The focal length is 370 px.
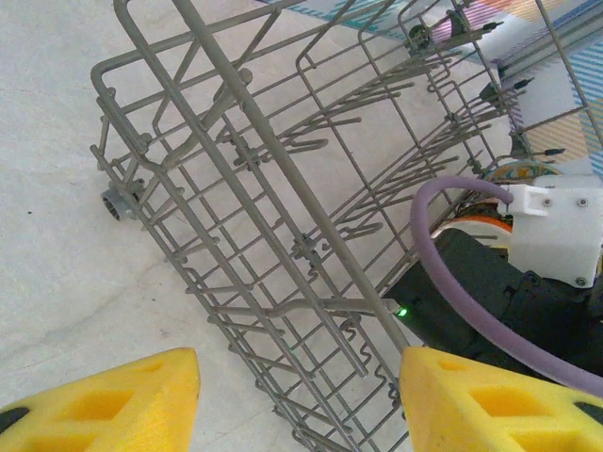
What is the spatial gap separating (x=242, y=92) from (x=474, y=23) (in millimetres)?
608

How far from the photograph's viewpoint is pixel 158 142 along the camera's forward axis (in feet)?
1.107

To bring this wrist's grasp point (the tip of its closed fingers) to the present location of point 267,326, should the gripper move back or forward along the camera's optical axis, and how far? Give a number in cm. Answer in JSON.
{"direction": "forward", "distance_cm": 9.2}

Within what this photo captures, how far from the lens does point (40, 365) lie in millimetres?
266

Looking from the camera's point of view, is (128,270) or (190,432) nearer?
(190,432)

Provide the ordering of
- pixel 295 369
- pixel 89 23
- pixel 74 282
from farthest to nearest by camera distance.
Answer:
pixel 89 23, pixel 74 282, pixel 295 369

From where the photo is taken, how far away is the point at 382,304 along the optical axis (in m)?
0.125

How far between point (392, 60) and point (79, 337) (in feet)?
1.601

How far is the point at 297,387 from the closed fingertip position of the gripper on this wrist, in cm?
29.0

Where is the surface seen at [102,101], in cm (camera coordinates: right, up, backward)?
(-8.9, 5.8, -16.9)

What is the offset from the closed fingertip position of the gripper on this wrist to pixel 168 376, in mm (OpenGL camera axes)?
(-27, 5, 19)

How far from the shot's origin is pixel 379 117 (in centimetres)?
49.0

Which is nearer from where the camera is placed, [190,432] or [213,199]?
[190,432]

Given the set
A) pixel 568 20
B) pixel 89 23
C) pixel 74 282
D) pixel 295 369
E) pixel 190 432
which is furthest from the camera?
pixel 568 20

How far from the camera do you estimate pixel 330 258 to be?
1.343 feet

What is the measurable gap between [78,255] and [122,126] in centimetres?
16.8

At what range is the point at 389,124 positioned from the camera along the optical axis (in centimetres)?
49.7

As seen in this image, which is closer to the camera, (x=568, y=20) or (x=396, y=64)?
(x=396, y=64)

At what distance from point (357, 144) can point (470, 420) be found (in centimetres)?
42.8

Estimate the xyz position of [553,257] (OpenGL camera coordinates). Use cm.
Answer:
(17.6, -2.1, -25.1)

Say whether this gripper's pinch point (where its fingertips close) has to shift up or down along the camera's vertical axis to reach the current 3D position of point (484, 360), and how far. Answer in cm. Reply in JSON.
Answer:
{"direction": "down", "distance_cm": 3.7}

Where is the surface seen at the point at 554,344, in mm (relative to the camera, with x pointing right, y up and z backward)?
(130, -59, -185)

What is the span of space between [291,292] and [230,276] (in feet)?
0.672

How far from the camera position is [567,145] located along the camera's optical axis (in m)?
0.651

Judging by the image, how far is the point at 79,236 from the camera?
29.3 cm

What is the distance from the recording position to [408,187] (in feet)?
1.567

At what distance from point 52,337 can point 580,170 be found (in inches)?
31.06
